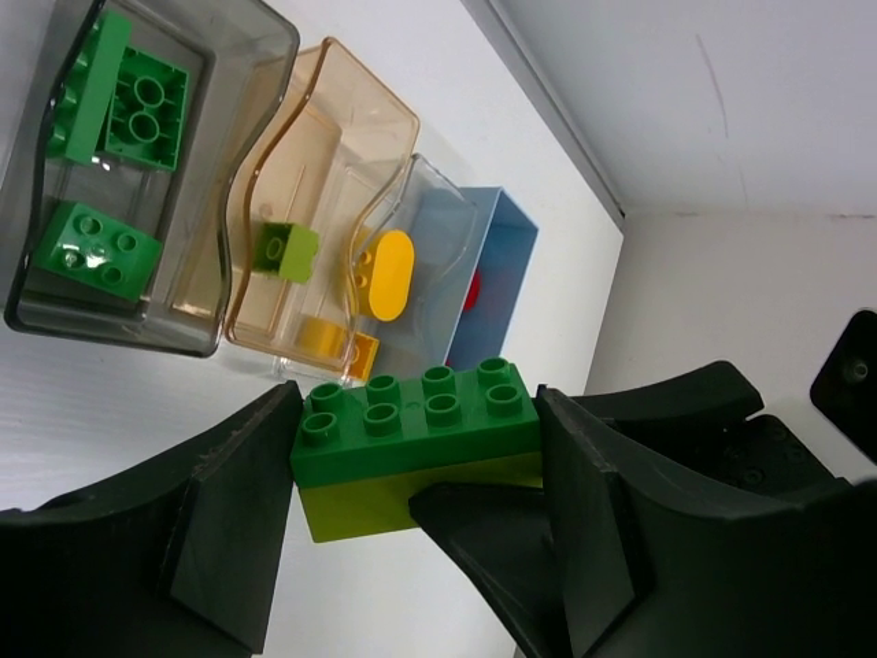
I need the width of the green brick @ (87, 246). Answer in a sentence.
It's about 3.0 centimetres across.
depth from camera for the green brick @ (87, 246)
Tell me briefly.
23.3 centimetres from the camera.
